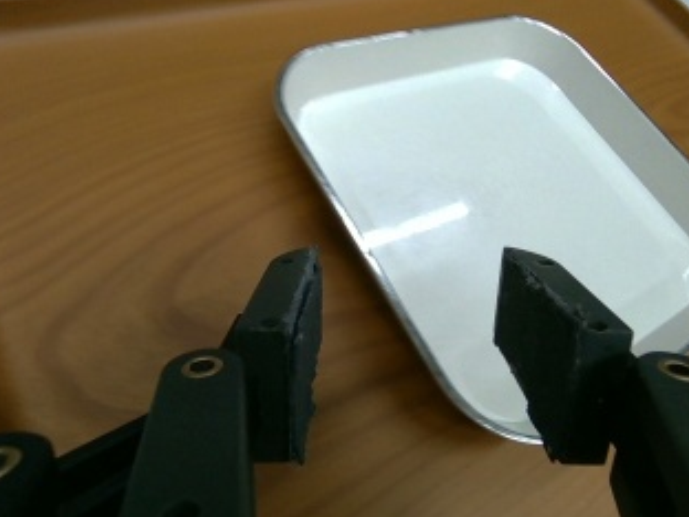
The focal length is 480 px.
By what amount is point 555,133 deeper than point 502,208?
2.8 centimeters.

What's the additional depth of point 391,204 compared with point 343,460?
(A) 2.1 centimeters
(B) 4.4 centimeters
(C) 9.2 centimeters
B

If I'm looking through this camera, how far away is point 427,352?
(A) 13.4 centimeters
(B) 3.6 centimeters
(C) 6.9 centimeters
A

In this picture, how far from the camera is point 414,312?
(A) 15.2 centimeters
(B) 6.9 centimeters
A

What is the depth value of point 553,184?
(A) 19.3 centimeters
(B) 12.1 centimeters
A

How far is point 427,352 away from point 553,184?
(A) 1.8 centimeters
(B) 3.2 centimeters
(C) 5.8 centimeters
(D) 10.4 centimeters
D

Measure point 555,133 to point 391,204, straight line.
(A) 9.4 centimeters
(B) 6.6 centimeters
A

